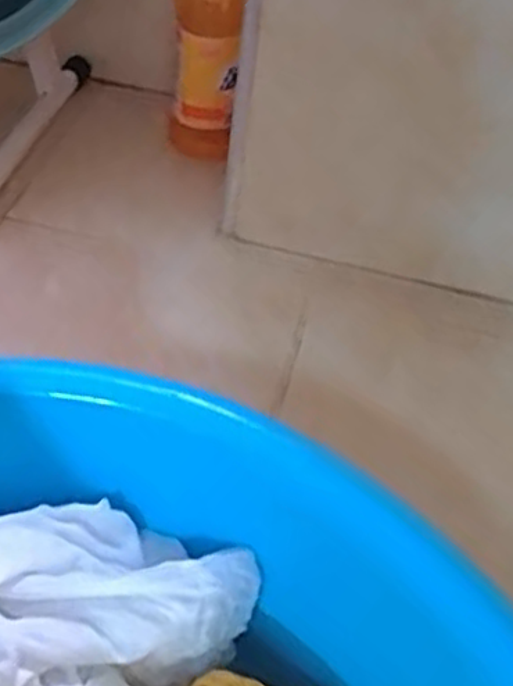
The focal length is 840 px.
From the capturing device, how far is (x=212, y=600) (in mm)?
394

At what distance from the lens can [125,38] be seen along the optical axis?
0.896 meters

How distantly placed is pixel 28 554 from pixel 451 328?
0.464 metres

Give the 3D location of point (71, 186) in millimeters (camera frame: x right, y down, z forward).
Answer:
(-187, -158, 829)

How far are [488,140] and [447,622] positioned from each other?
1.342 feet

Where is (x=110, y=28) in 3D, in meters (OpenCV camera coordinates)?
(-0.162, -0.350, 0.898)

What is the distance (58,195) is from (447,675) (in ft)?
1.947

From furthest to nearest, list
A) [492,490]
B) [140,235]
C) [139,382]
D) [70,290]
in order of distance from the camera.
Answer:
[140,235], [70,290], [492,490], [139,382]

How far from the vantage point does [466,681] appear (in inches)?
14.38

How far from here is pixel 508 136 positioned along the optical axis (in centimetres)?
65.3

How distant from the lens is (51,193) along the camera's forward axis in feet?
2.691

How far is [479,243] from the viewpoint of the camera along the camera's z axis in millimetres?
736

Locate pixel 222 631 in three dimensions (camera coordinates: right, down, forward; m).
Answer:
(-0.017, 0.130, 0.403)

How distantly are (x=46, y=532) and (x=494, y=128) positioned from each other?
45.1cm

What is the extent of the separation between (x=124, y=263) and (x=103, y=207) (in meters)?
0.094

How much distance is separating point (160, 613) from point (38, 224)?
0.476 m

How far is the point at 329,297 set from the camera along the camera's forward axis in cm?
75.1

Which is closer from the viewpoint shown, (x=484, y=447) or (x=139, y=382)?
(x=139, y=382)

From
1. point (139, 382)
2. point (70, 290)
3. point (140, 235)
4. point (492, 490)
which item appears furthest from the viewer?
point (140, 235)

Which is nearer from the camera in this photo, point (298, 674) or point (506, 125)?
point (298, 674)

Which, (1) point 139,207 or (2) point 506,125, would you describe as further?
(1) point 139,207

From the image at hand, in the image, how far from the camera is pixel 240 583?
42.1 cm

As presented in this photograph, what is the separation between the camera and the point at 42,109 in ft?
2.900
